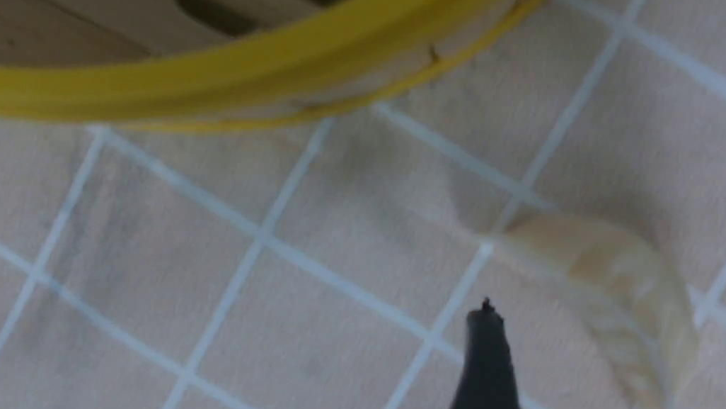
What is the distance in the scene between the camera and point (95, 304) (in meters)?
0.17

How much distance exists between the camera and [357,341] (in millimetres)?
160

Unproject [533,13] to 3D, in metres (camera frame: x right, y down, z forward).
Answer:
(0.039, -0.044, 0.145)

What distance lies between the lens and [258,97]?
0.09 metres

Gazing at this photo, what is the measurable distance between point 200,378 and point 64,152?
6.9cm

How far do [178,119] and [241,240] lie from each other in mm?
69

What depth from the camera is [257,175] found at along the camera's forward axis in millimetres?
161

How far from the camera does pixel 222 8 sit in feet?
0.44

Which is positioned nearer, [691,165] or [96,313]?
[691,165]

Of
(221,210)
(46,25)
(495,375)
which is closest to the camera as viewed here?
(495,375)

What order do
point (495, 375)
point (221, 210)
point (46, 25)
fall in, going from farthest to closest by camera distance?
point (221, 210), point (46, 25), point (495, 375)

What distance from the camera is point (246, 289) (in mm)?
163

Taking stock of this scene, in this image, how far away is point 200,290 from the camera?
16.6 centimetres

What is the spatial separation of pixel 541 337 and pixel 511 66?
6.4 centimetres

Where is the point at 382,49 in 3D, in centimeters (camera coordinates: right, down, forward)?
(0.3, -2.0, 8.5)

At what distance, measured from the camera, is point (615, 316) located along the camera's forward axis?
0.15 m

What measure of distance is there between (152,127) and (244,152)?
0.03 metres

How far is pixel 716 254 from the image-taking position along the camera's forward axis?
14.4cm

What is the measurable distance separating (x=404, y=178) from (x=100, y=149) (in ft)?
0.26

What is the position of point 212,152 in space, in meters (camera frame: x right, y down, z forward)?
(-0.038, -0.013, 0.162)

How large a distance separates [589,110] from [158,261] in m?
0.11
